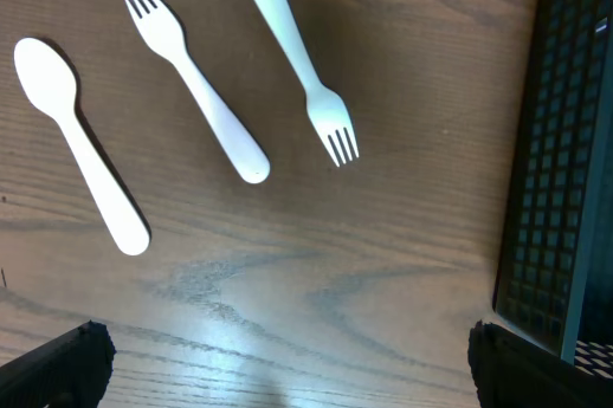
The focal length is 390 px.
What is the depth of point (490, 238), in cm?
28.1
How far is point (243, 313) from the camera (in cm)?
27.2
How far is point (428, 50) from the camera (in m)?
0.280
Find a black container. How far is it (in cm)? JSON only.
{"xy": [568, 173], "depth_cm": 21.7}
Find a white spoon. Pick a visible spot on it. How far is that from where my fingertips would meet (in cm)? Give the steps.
Where the fingertips would meet: at (283, 345), depth ≈ 9.5 cm
White spoon: at (84, 150), depth ≈ 26.4 cm
Ahead = object depth − fingertip depth = 26.4 − 9.5 = 16.9 cm
Right of the fingertips ≈ -13.9 cm
Down from the fingertips ≈ -7.4 cm
Straight-line distance = √(ahead² + right² + down²) = √(16.9² + (-13.9)² + (-7.4)²) = 23.1 cm
